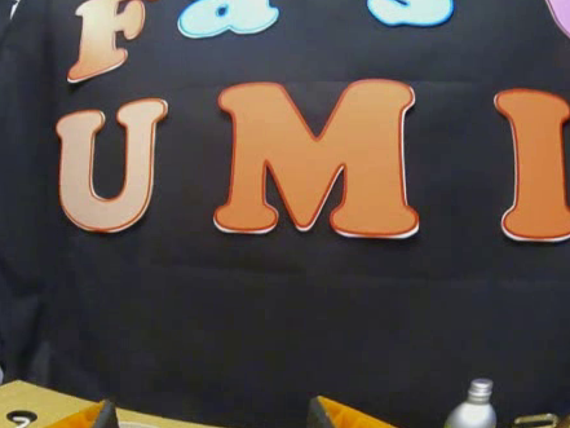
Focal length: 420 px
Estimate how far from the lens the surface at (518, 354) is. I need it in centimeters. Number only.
64.2
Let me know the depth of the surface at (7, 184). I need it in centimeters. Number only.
99.7
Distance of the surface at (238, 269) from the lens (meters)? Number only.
0.802
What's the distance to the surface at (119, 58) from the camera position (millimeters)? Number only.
947
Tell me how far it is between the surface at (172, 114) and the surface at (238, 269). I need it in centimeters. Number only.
41.0
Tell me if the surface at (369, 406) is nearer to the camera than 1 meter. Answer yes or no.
Yes.
